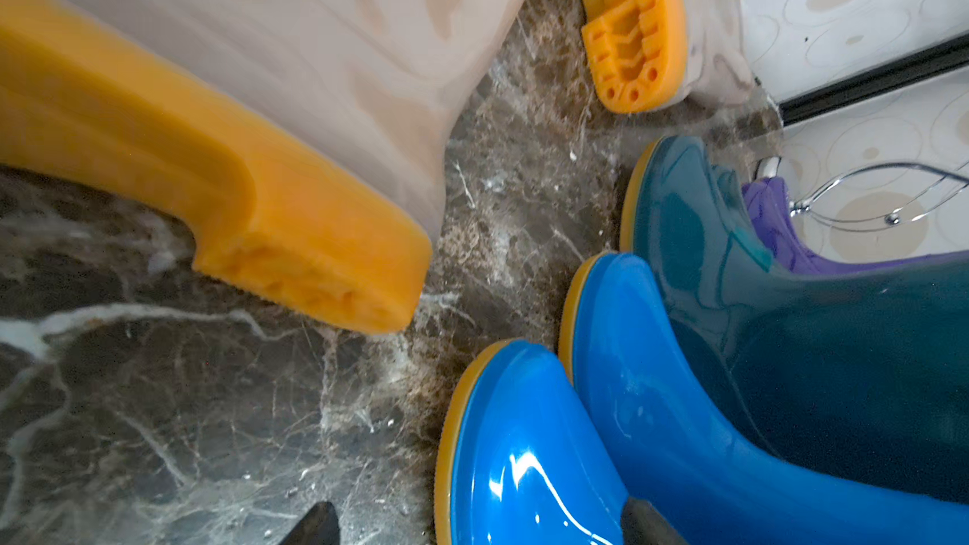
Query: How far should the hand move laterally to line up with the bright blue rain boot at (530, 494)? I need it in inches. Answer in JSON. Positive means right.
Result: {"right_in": 0.9}
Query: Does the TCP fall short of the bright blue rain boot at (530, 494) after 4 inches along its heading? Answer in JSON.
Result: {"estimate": false}
